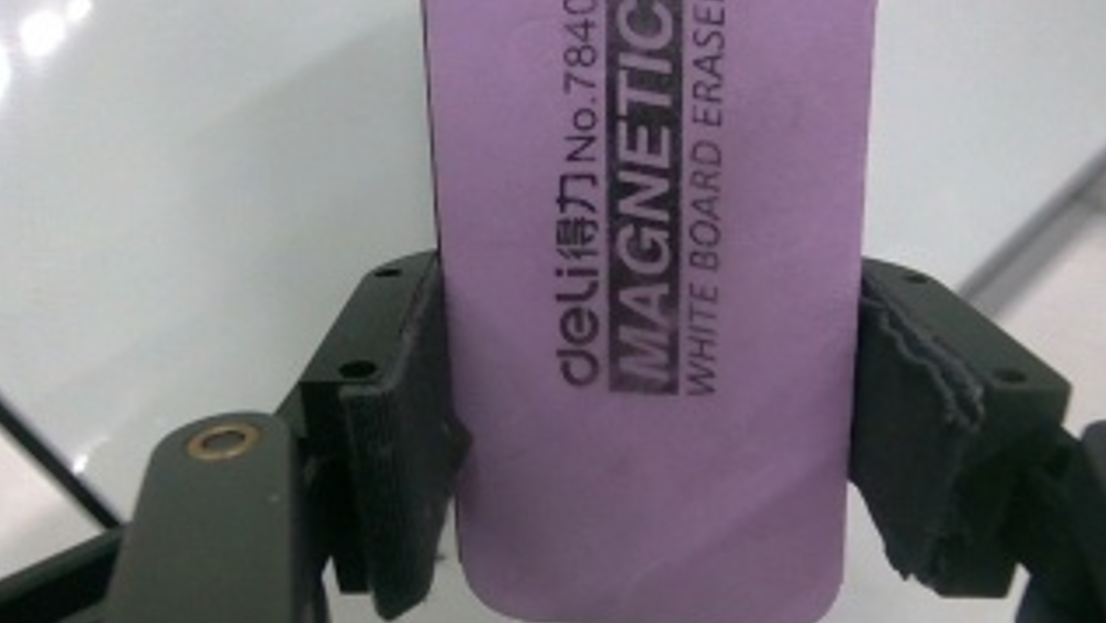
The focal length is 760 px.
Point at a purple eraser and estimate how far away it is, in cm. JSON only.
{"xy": [649, 92], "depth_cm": 9.3}
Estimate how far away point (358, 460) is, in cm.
7.8
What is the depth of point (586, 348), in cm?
10.1
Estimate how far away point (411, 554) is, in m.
0.083
